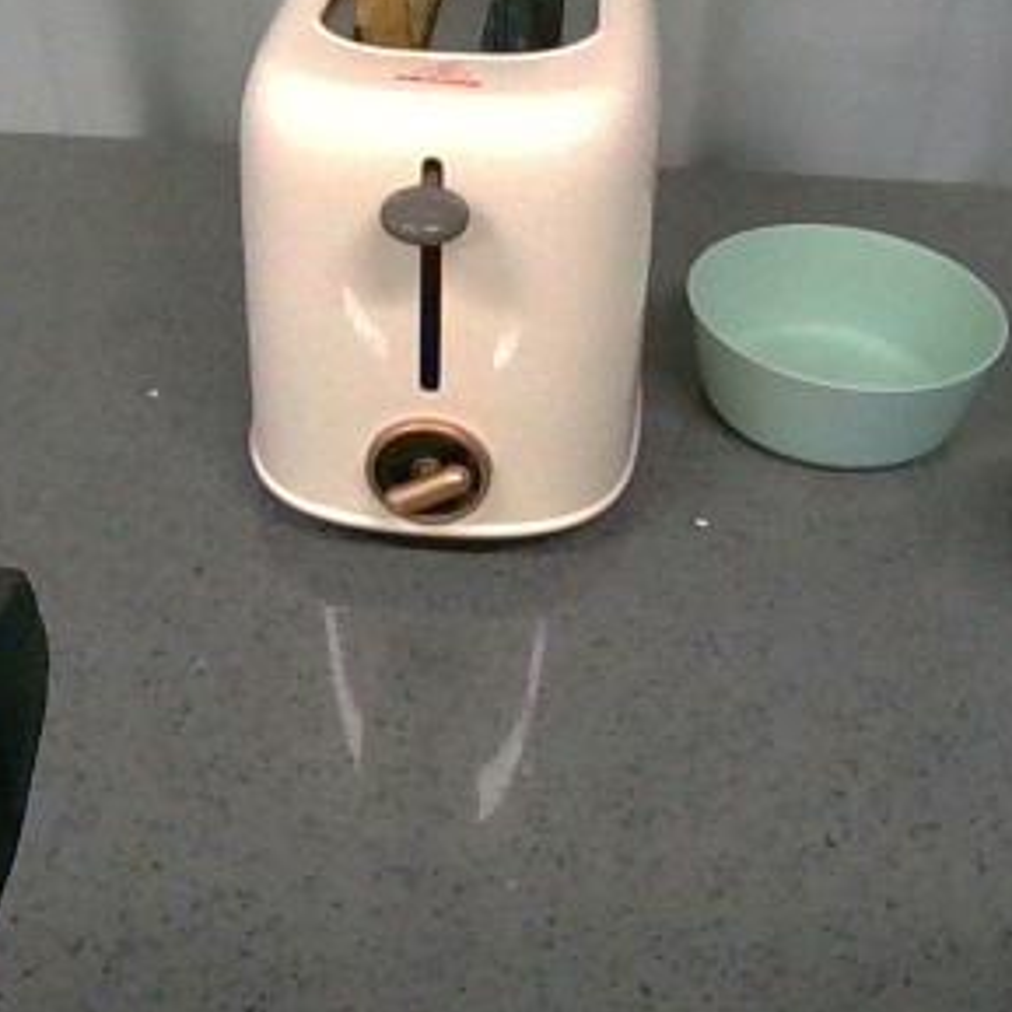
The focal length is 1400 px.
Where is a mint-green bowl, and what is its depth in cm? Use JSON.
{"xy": [852, 341], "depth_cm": 58.4}
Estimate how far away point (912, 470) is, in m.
0.518
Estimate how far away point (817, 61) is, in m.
0.714
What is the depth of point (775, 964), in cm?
34.2
